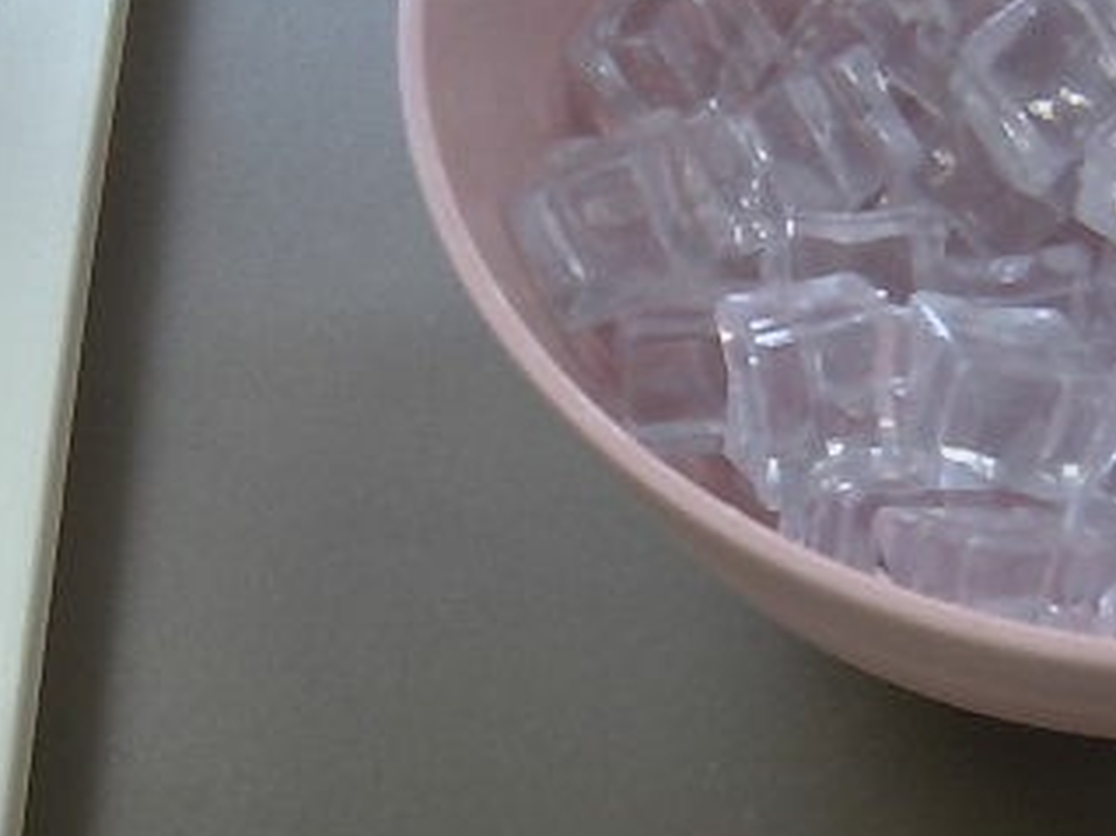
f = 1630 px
The ice seen at x=1044, y=71 — how wide is it in reality? Probably around 1.0 inches.
